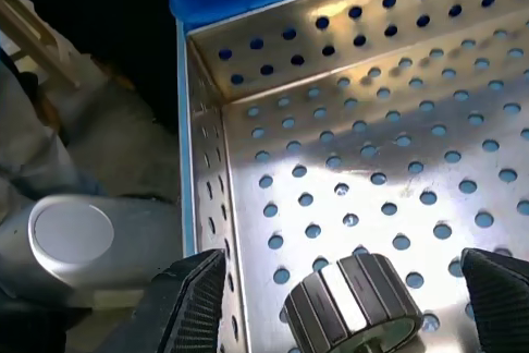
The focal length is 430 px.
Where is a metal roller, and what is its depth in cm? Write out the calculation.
Pixel: (351, 312)
Edge pixels: (295, 338), (406, 289)
Size in the image = √((406 - 295)² + (338 - 289)²) = 121 px
True size ≈ 3.0 cm
Depth = focal length × true size / size in the image = 430 × 3.0 / 121 = 10.7 cm
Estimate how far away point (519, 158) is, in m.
0.148
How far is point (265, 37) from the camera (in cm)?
17.6
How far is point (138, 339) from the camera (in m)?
0.067
